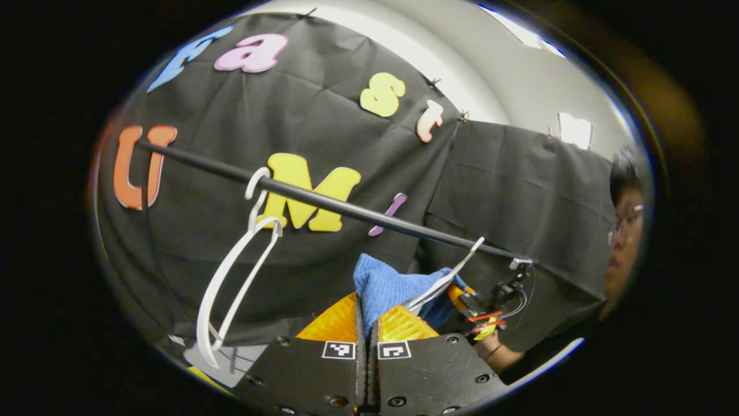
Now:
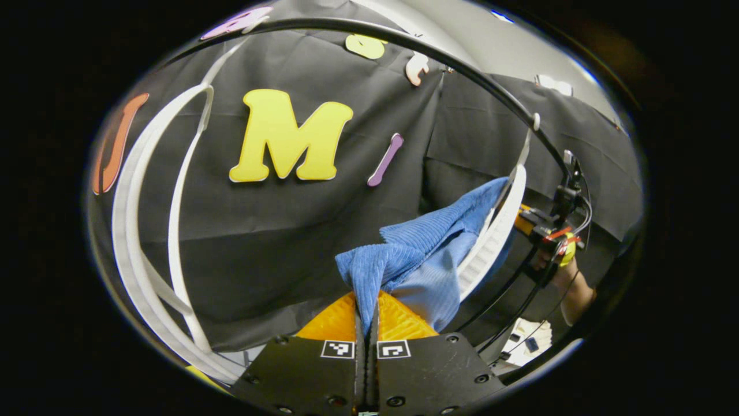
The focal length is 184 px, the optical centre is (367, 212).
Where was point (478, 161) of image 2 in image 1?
[472, 222]
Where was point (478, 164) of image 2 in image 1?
[472, 225]
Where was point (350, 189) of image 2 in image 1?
[352, 239]
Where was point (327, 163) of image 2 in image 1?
[334, 219]
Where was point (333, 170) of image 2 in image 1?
[339, 224]
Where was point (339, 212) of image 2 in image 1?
[340, 255]
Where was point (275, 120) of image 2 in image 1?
[294, 182]
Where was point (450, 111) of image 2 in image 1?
[458, 167]
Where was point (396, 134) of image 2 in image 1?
[399, 194]
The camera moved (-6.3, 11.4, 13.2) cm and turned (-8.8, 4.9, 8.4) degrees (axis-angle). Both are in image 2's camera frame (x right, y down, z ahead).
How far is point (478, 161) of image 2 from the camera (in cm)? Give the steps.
Match in image 1: (472, 222)
Lens distortion: too large to triangulate
Depth ≈ 69.3 cm
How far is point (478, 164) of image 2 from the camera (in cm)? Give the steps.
Match in image 1: (472, 225)
Lens distortion: too large to triangulate
Depth ≈ 69.3 cm
